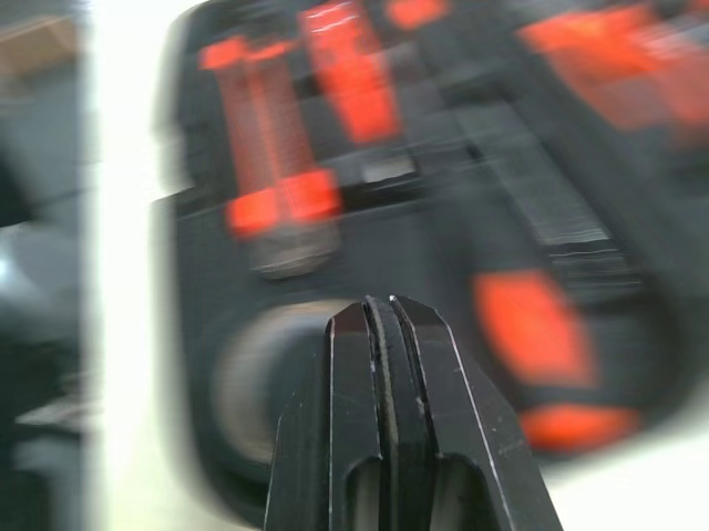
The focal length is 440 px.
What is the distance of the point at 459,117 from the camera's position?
17.2 centimetres

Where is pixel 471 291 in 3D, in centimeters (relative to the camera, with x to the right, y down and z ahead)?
(3.3, 0.8, 12.1)

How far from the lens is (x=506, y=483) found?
5.4 cm

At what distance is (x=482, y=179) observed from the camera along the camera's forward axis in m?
0.144

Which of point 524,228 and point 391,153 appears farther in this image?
point 391,153

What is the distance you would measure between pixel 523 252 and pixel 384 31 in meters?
0.144

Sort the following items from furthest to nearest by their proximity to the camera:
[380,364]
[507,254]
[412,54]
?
[412,54] > [507,254] > [380,364]

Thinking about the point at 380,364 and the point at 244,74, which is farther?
the point at 244,74

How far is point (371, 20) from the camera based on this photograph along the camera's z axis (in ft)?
0.718

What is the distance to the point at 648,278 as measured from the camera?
0.122m

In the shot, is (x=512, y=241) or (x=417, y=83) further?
(x=417, y=83)

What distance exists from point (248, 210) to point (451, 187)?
7.1 centimetres

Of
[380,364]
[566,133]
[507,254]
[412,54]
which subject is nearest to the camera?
[380,364]

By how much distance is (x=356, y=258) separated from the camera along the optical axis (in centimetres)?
13.5

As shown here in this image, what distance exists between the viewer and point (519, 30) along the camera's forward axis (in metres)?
0.201

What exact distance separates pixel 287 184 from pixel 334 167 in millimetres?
18

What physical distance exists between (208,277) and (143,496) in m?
0.067

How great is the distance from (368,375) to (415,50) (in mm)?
180

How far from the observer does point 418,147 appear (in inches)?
6.46

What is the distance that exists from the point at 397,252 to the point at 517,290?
0.120 feet

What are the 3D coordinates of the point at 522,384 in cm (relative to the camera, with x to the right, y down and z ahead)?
(4.3, 3.1, 10.9)

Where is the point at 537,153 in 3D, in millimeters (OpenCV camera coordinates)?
(67, -39, 157)

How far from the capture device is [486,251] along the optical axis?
5.02 inches
